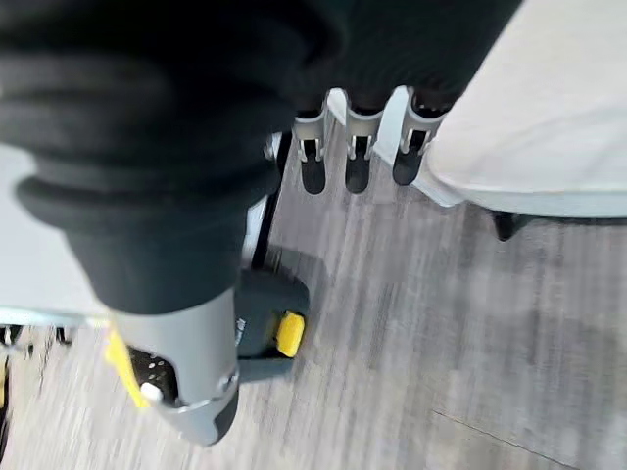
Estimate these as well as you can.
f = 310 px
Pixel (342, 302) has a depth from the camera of 80.1 cm.
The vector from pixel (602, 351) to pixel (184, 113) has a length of 65.7 cm.
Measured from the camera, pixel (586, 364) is 47.0 cm away.
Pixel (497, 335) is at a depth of 55.9 cm.
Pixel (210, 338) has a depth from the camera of 6.7 cm.
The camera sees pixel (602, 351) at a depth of 46.1 cm.
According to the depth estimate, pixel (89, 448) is 163.6 cm from the camera.
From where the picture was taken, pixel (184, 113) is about 4.2 cm away.
